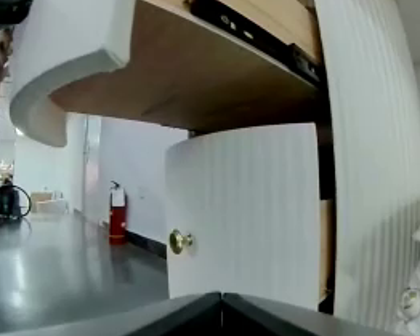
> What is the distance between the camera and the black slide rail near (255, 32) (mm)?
approx. 177 mm
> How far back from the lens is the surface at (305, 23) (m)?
approx. 0.23 m
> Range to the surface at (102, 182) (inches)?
approx. 105 in
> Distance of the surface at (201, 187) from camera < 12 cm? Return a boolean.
false
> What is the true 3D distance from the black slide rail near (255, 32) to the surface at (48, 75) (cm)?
approx. 15 cm
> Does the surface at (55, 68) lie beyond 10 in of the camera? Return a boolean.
false
